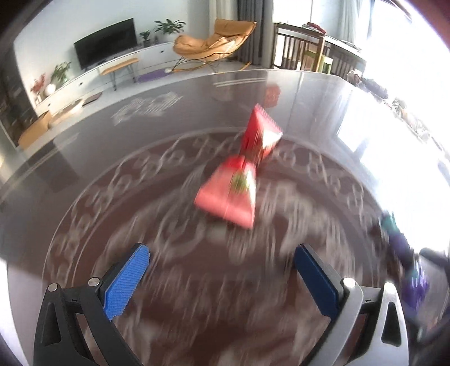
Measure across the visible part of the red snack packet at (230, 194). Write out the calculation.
Physical size ≈ 4.8 cm
Edges: (221, 217), (245, 160)
Apparent size = √((245 − 221)² + (217 − 160)²) = 62 px
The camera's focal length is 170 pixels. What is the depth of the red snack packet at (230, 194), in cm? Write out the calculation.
Distance = focal length × physical size / apparent size = 170 × 4.8 / 62 = 13.2 cm
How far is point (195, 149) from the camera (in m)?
0.176
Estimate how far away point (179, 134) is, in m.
0.191
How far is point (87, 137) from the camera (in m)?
0.204
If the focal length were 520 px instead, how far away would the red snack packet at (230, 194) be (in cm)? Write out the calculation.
Distance = focal length × physical size / apparent size = 520 × 4.8 / 62 = 40.3 cm
